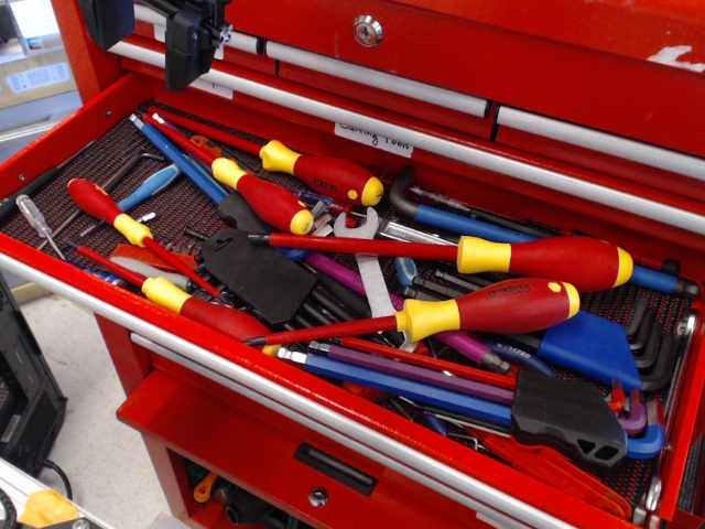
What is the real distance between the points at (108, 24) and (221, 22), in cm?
8.2
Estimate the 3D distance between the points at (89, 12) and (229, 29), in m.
0.083
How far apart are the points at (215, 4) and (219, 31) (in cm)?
1.3
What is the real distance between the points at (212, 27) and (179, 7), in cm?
2.1
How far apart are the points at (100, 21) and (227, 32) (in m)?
0.080
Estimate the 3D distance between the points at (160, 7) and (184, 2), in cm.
1.3
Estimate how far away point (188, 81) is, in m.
0.359
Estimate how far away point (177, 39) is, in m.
0.335
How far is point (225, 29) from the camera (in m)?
0.333
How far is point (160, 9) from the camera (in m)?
0.341
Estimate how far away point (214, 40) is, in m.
0.336
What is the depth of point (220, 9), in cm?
32.4
